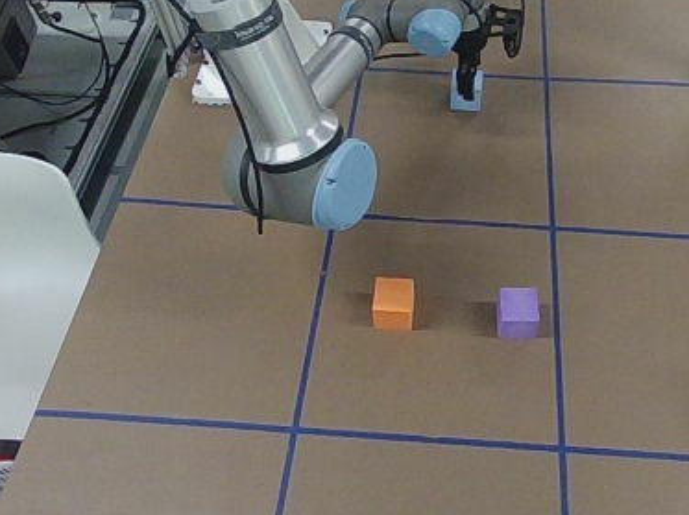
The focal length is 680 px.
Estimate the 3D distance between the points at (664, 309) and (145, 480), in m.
0.85
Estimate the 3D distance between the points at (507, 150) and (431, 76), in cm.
25.7
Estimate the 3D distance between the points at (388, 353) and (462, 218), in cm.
29.9
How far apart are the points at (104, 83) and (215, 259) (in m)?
1.59
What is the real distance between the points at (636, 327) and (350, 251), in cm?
50.1
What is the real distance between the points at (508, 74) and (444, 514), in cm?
91.2
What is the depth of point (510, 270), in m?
1.18
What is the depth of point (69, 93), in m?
2.45
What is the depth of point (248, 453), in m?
1.00
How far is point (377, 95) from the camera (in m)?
1.44
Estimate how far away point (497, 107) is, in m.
1.41
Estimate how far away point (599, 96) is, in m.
1.44
